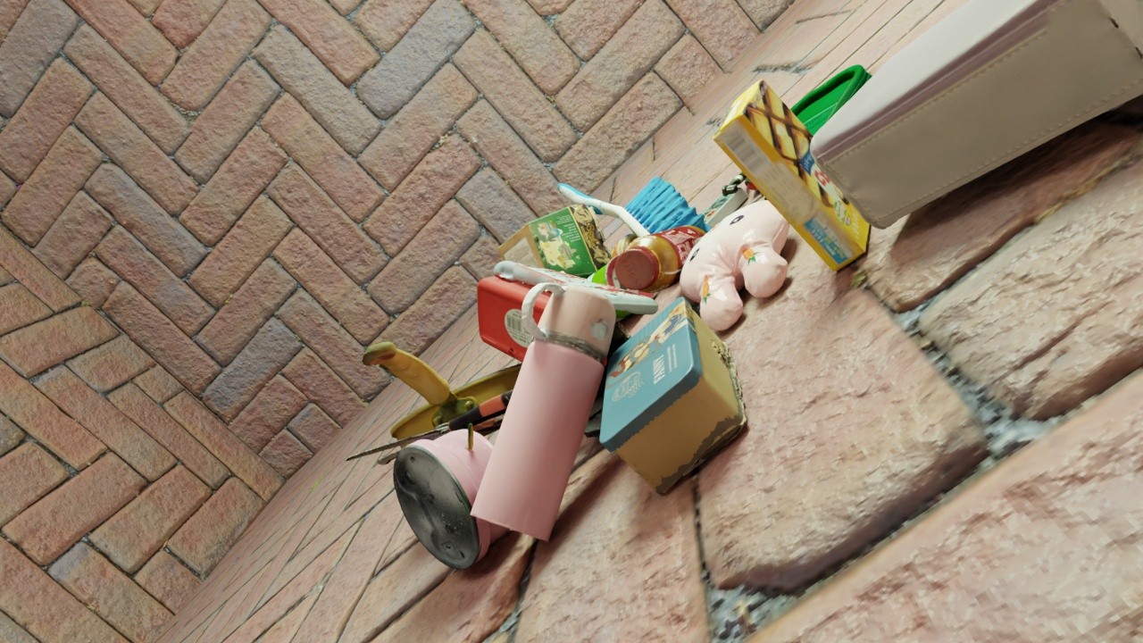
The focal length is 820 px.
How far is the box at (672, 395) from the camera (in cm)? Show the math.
Opposite edges: (602, 446), (724, 343)
Physical size across the line of sight ~ 11.7 cm
Size in pixels = sqrt((724 - 602)**2 + (446 - 343)**2) = 160 px
Distance from the camera = focal length * physical size / size in pixels = 820 * 11.7 / 160 = 60.0 cm
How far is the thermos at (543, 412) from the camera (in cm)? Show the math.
Opposite edges: (577, 286), (515, 531)
Physical size across the line of sight ~ 20.1 cm
Size in pixels = sqrt((577 - 515)**2 + (531 - 286)**2) = 253 px
Distance from the camera = focal length * physical size / size in pixels = 820 * 20.1 / 253 = 65.1 cm
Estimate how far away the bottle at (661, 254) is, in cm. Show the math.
Opposite edges: (611, 259), (702, 235)
Physical size across the line of sight ~ 9.6 cm
Size in pixels = sqrt((702 - 611)**2 + (259 - 235)**2) = 94 px
Distance from the camera = focal length * physical size / size in pixels = 820 * 9.6 / 94 = 83.7 cm
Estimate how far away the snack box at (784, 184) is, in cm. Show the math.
Opposite edges: (732, 103), (865, 251)
Physical size across the line of sight ~ 15.2 cm
Size in pixels = sqrt((865 - 732)**2 + (251 - 103)**2) = 199 px
Distance from the camera = focal length * physical size / size in pixels = 820 * 15.2 / 199 = 62.6 cm
